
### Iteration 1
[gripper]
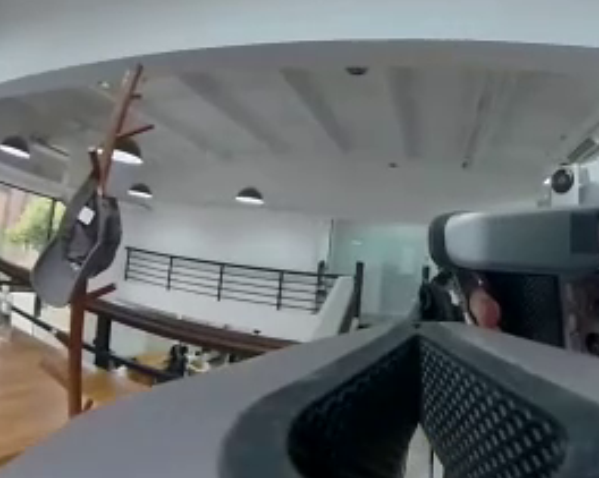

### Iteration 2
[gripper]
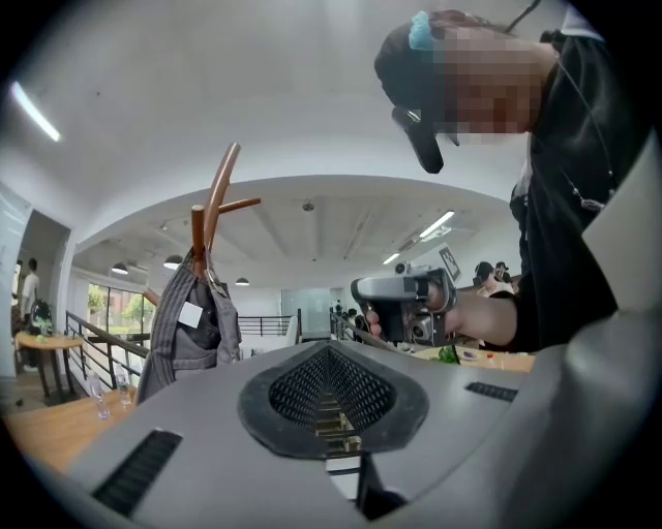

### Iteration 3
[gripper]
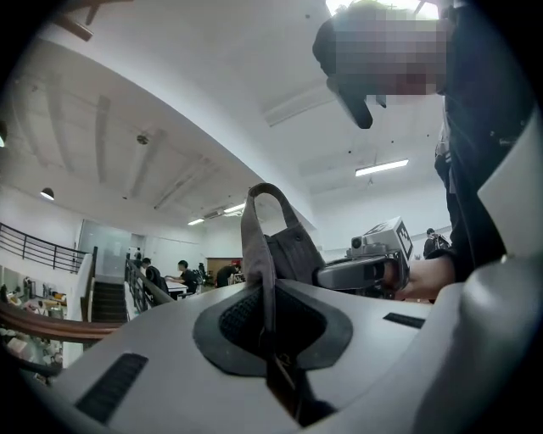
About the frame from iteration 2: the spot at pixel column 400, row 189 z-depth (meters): 1.2
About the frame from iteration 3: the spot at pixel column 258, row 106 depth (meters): 1.6
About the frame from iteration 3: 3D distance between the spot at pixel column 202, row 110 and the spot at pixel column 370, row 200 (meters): 4.1
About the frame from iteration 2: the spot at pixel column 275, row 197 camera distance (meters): 1.2
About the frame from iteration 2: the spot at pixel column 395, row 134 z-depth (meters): 1.2
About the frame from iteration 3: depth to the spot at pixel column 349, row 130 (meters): 1.9
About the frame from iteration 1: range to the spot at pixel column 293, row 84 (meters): 4.3
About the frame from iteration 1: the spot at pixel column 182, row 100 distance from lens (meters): 5.4
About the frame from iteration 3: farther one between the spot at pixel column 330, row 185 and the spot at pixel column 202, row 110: spot at pixel column 330, row 185
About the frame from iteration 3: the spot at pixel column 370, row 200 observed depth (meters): 3.0
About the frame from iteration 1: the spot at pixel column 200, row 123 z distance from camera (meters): 6.2
